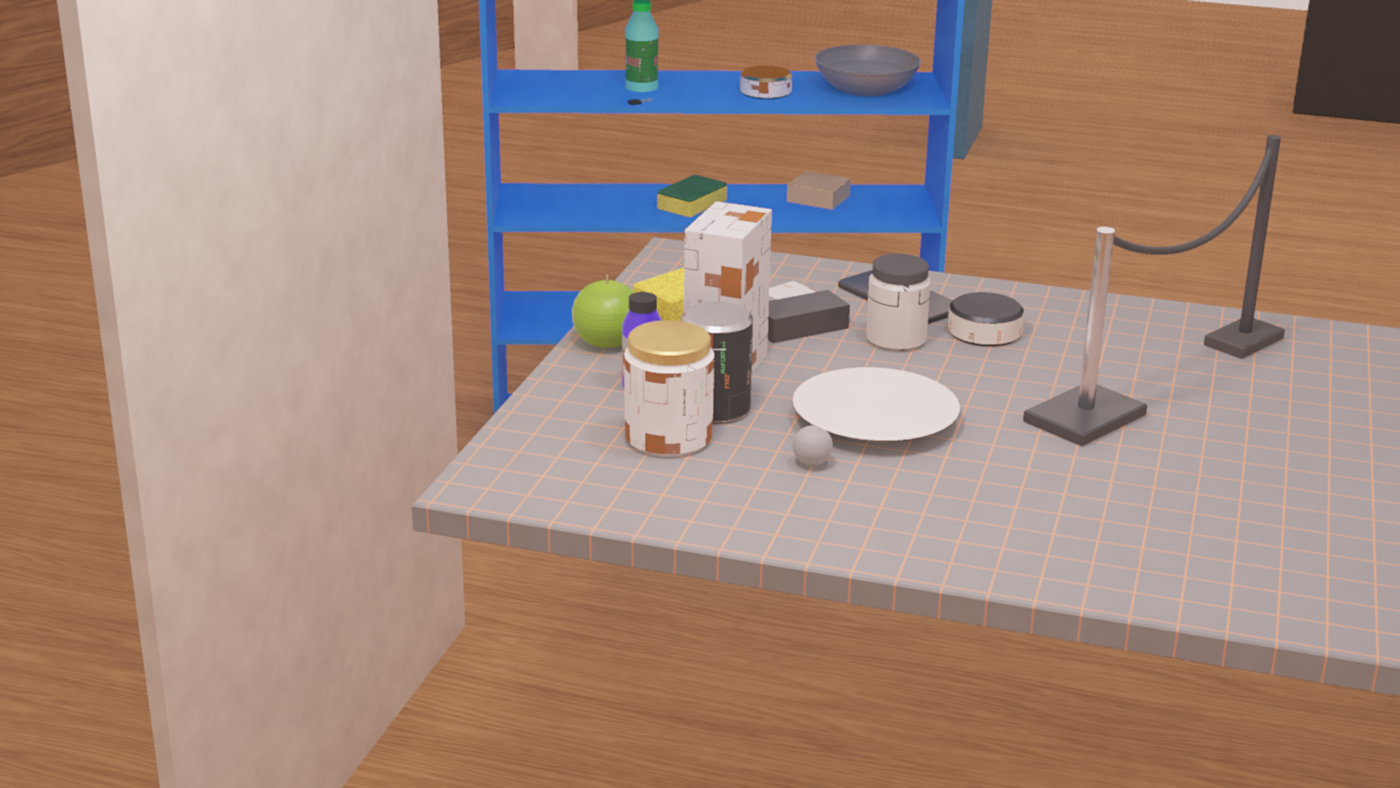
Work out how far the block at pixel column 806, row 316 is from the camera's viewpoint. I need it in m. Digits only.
2.20
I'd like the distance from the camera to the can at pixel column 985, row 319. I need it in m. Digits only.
2.18
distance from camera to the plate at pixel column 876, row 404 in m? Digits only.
2.05
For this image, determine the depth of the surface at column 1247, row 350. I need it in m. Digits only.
2.18
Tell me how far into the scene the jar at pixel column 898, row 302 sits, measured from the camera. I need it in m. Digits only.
2.15
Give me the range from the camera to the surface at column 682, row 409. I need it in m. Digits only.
1.92
